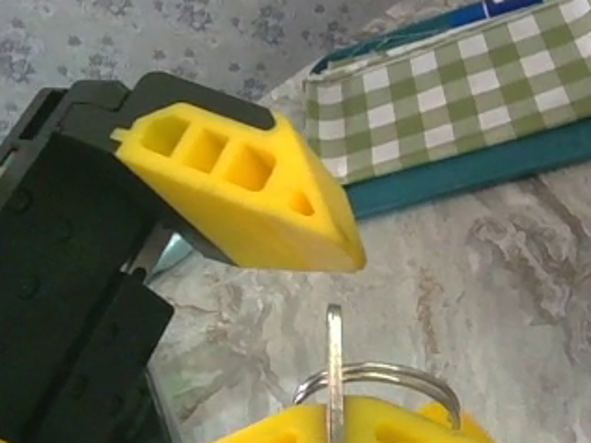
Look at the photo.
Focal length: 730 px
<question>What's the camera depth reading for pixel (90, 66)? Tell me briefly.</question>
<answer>About 29.1 in.</answer>
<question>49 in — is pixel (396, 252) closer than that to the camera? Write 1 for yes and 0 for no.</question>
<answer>1</answer>
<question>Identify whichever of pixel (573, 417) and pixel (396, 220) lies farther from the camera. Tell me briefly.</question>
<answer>pixel (396, 220)</answer>
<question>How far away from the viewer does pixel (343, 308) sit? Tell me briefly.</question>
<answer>Roughly 22.2 in from the viewpoint.</answer>
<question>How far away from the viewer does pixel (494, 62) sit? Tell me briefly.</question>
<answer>25.0 in from the camera.</answer>
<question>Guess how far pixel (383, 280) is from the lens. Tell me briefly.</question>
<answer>I'd say 22.1 in.</answer>
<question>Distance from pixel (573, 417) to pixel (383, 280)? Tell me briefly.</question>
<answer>Best guess: 6.8 in.</answer>
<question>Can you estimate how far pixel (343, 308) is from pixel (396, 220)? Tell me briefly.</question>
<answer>That's roughly 3.3 in.</answer>
